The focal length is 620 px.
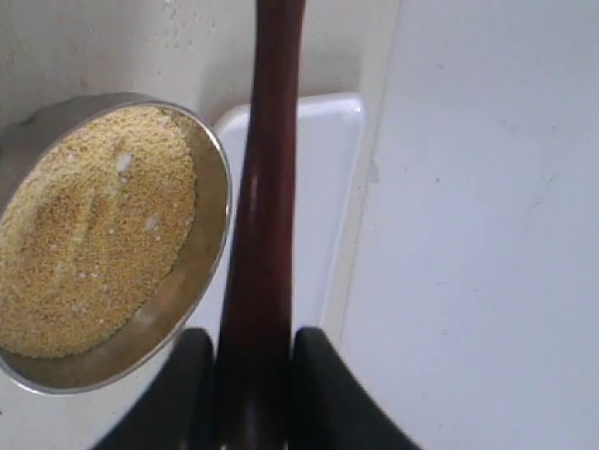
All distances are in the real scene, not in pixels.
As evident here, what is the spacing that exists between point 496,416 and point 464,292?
120 millimetres

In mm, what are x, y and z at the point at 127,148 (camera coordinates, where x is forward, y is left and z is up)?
(288, 81, 36)

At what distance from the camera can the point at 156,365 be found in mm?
432

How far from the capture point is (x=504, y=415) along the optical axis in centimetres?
59.3

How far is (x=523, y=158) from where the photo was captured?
1.704ft

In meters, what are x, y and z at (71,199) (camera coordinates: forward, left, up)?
(0.277, 0.104, 0.012)

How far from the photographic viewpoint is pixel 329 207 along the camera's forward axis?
558 mm

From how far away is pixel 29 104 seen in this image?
280 mm

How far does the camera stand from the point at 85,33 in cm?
29.1

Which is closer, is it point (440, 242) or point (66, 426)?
point (66, 426)

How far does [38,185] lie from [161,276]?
0.10 metres

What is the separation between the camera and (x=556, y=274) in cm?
52.8

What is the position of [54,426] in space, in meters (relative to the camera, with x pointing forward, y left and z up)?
(0.370, 0.147, -0.121)

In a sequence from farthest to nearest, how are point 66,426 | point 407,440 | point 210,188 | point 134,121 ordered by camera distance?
1. point 66,426
2. point 210,188
3. point 134,121
4. point 407,440

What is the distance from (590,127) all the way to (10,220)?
1.361 feet

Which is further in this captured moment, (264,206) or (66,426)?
(66,426)

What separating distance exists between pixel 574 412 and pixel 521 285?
115mm

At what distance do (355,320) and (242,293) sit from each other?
0.58 m

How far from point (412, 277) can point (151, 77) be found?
0.36 m

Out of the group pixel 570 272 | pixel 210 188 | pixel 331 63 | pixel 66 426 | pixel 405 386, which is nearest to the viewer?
pixel 210 188

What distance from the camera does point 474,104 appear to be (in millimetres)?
532

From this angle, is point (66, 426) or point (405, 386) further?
point (405, 386)

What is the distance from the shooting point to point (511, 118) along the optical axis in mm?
517
